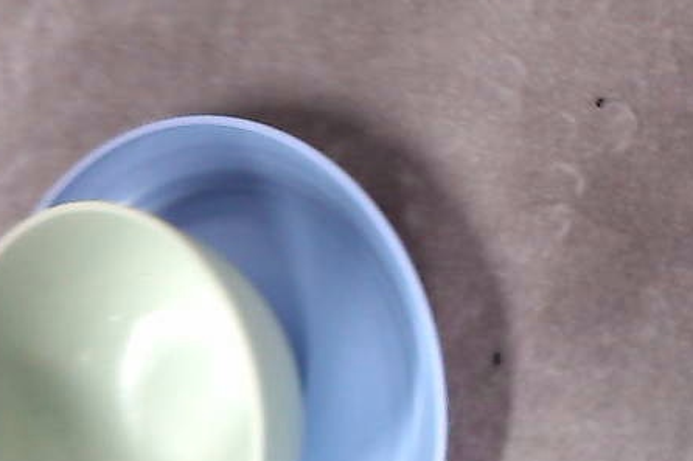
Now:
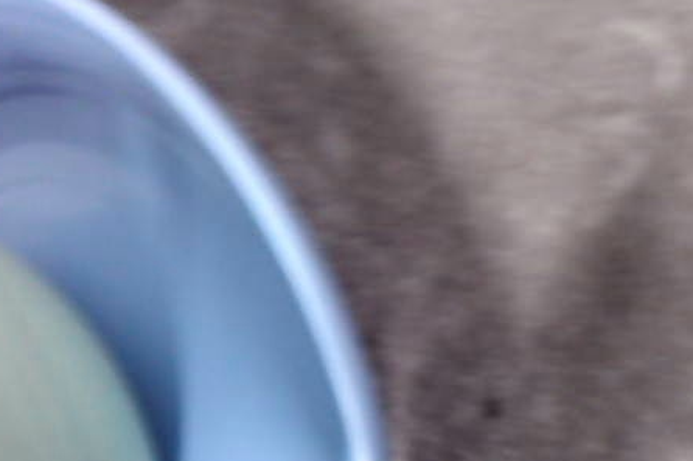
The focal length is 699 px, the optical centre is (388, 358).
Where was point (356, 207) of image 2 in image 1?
[422, 252]
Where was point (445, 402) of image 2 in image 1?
[469, 357]
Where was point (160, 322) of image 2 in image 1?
[297, 322]
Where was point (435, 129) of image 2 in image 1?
[467, 212]
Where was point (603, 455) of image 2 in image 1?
[556, 377]
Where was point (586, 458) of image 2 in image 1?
[547, 380]
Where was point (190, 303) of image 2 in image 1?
[318, 310]
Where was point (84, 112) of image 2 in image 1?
[262, 205]
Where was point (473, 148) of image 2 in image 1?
[486, 220]
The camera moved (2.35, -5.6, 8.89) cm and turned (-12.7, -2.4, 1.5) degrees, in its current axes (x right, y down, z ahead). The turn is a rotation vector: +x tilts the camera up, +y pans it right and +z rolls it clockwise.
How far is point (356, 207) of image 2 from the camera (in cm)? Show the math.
Same point in image 1: (422, 252)
Lens distortion: small
With the camera's turn undone = (422, 252) rotated by (12.7, 2.4, -1.5) degrees = (449, 83)
Shift in y = 83 - 207 = -124 px
Pixels from centre = 83 - 358 = -275 px
Depth = (focal length · move down - pixels from centre · move ahead) / shift = (699 · (-5.6) - (-275) · 8.89) / (-124) = (-3914.4 - (-2444.75)) / (-124) = -1469.65 / (-124) = 11.9 cm
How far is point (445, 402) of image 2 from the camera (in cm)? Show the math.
Same point in image 1: (469, 357)
Lens distortion: small
With the camera's turn undone = (469, 357) rotated by (12.7, 2.4, -1.5) degrees = (499, 196)
Shift in y = 196 - 402 = -206 px
Pixels from centre = 196 - 358 = -162 px
Depth = (focal length · move down - pixels from centre · move ahead) / shift = (699 · (-5.6) - (-162) · 8.89) / (-206) = (-3914.4 - (-1440.18)) / (-206) = -2474.22 / (-206) = 12.0 cm
